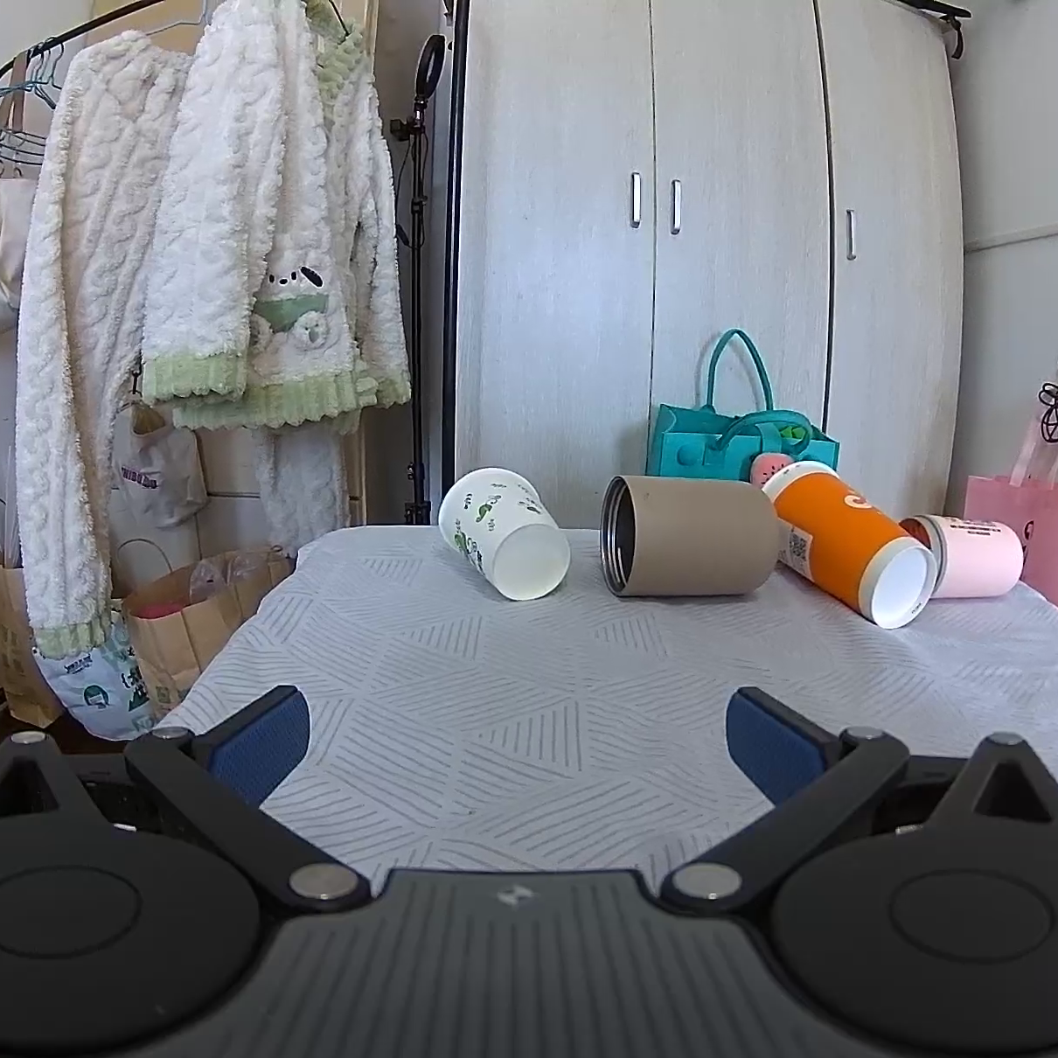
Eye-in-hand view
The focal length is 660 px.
Q: What is the distance between the tan cup seen at column 692, row 550 and the table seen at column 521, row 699, measured point to point? In metres, please. Answer in a sentence.
A: The distance from the tan cup seen at column 692, row 550 to the table is 0.151 m.
Q: Camera distance of the orange cup seen at column 848, row 543? In metres, please. Answer in a sentence.
A: Seen from the camera, the orange cup seen at column 848, row 543 lies at a depth of 0.377 m.
Q: Of the pink cup seen at column 971, row 555 and the table, which sits deeper in the scene? Answer in a sentence.
A: Measured from the camera, the farther of the pink cup seen at column 971, row 555 and the table is the pink cup.
Q: Would a ruler show the tan cup seen at column 692, row 550 as wider than 0.1 m? Reply YES or NO.
A: NO.
